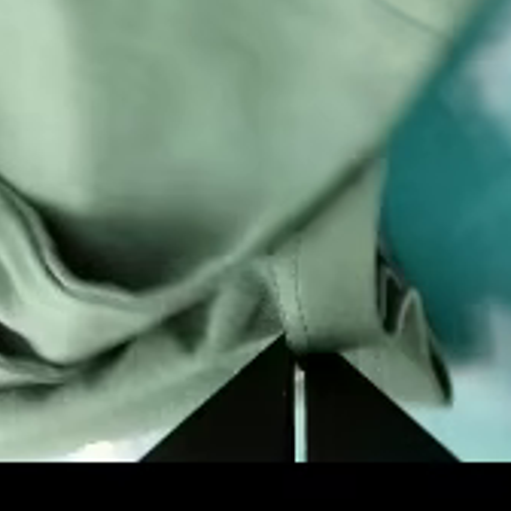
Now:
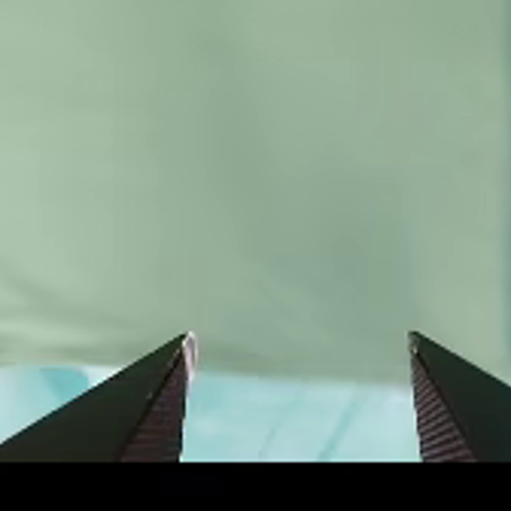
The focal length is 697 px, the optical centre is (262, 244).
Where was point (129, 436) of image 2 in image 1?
on the gripper
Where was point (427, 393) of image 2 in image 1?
on the gripper
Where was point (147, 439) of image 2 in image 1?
on the gripper
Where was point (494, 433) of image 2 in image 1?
on the gripper
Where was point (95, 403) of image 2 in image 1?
on the gripper
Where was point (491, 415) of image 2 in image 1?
on the gripper
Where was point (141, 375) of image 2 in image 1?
on the gripper
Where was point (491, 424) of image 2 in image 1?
on the gripper
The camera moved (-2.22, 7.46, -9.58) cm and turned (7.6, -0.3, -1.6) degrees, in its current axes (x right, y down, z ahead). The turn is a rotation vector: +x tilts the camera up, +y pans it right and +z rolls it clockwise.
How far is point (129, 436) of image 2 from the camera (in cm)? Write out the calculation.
Same point in image 1: it moves with the camera, so can't triangulate
Estimated depth: about 11.9 cm
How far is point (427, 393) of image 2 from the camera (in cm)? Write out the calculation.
Same point in image 1: it moves with the camera, so can't triangulate
Estimated depth: about 15.5 cm
